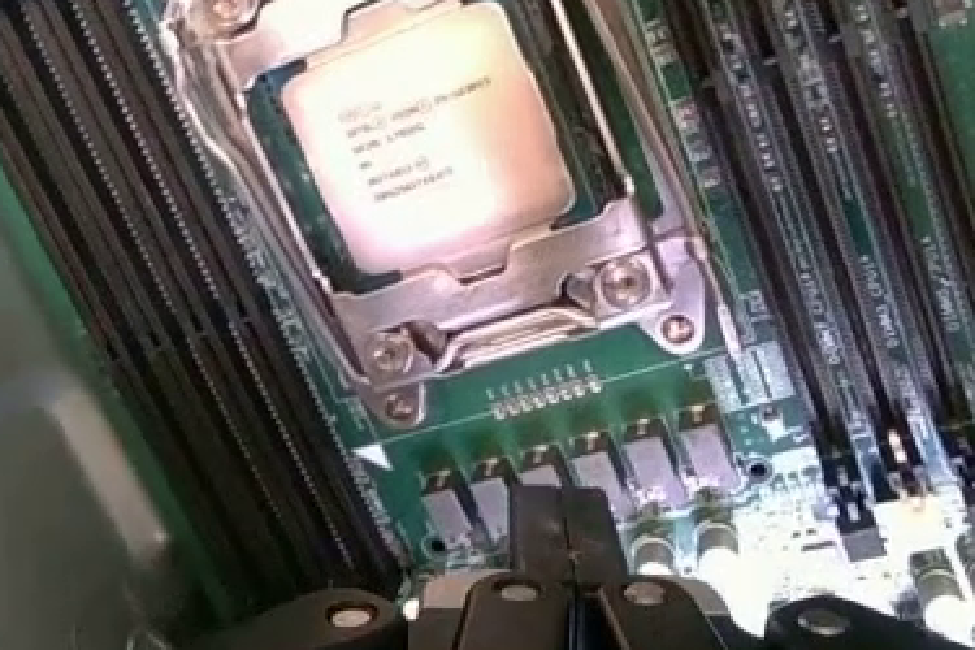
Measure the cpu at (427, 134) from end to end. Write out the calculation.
True span: about 4.1 cm
Edges: (382, 30), (478, 252)
Apparent span = sqrt((478 - 382)^2 + (252 - 30)^2) = 242 px
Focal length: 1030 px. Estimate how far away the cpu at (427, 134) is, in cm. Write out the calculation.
Distance from the camera = focal length * true span / apparent span = 1030 * 4.1 / 242 = 17.5 cm
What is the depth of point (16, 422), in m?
0.20
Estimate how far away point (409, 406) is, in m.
0.20
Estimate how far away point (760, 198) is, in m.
0.17
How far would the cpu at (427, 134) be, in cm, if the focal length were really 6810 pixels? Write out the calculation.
Distance from the camera = focal length * true span / apparent span = 6810 * 4.1 / 242 = 115.4 cm
